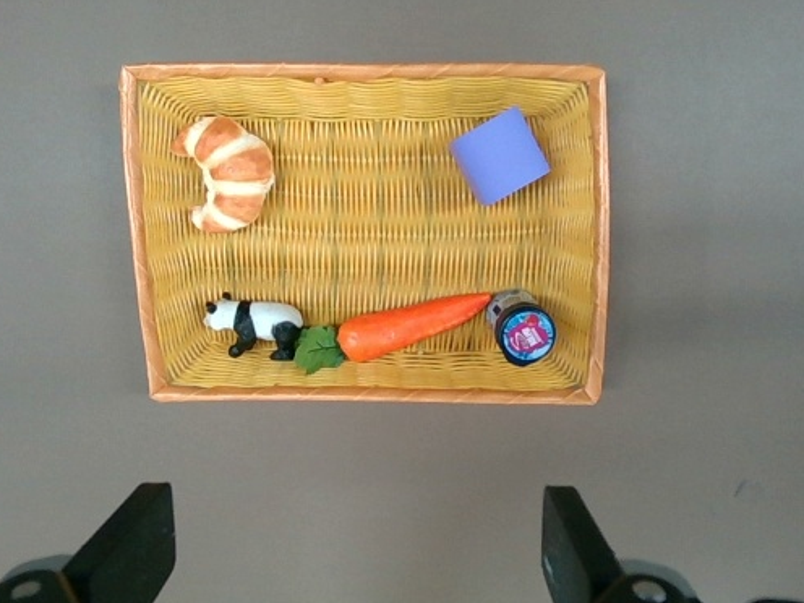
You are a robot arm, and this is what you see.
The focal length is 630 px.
For a two-finger grasp, how wide is the small jar, in cm? Return JSON.

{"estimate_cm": 4.6}

Is the breadth of the basket smaller than 10 centimetres? Return JSON.

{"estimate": false}

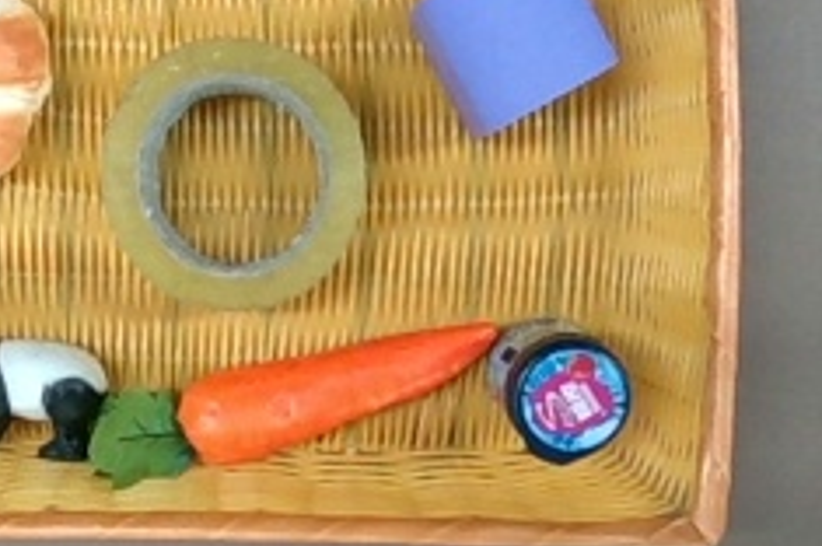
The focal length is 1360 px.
For a two-finger grasp, how wide is the tape @ x=201, y=71, in cm? Return JSON.

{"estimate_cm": 10.9}

